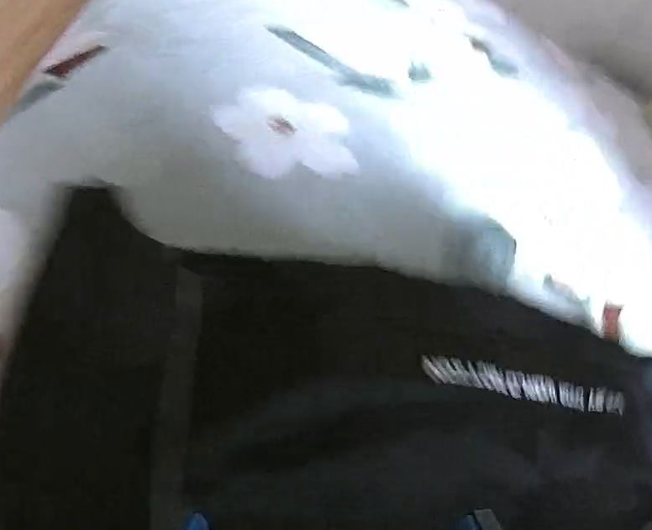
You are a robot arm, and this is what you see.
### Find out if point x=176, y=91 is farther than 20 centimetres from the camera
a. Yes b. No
a.

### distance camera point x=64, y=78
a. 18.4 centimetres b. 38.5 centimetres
b.

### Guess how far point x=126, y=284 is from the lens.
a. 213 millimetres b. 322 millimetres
a.

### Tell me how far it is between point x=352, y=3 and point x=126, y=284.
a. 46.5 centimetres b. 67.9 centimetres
b.

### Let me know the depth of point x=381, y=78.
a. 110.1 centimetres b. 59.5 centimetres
b.

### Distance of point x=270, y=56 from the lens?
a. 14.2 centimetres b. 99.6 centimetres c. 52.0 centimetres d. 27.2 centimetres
c.

